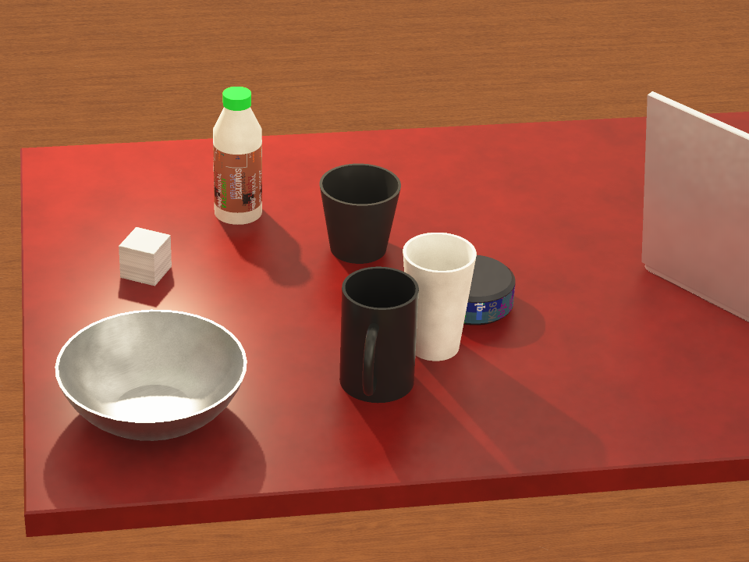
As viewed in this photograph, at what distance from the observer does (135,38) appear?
417.8cm

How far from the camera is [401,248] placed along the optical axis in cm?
208.3

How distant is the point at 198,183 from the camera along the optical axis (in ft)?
7.157

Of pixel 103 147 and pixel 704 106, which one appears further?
pixel 704 106

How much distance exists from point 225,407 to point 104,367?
14.7cm

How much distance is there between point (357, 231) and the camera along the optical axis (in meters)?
2.025

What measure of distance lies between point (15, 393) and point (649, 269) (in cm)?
139.4

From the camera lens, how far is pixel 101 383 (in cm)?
184.8

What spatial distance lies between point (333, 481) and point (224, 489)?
0.099 metres

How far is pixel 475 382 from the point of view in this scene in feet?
6.195

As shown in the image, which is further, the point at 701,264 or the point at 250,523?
the point at 250,523

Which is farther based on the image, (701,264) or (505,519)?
(505,519)

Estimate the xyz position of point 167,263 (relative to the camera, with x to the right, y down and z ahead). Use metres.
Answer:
(-0.216, -0.018, 2.027)

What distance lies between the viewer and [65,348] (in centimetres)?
182.1

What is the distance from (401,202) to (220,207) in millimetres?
204

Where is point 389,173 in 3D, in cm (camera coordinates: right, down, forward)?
(1.6, -11.3, 205.8)

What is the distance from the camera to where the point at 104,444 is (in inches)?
70.56
